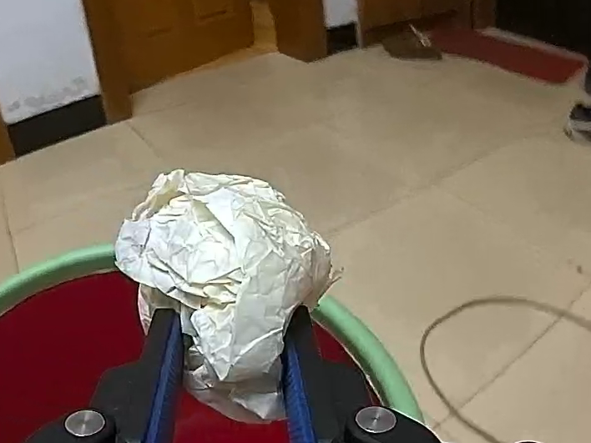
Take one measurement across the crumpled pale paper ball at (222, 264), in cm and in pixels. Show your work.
Actual size ≈ 4.7 cm
Edges: (185, 368), (254, 178)
Size in the image = √((254 − 185)² + (368 − 178)²) = 202 px
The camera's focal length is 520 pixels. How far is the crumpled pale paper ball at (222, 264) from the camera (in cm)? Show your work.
Depth = focal length × actual size / size in the image = 520 × 4.7 / 202 = 12.1 cm
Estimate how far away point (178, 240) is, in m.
0.12
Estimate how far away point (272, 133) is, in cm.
159.6
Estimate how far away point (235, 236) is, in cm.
11.0
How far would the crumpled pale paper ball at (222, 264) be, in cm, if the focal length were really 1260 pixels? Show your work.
Depth = focal length × actual size / size in the image = 1260 × 4.7 / 202 = 29.3 cm
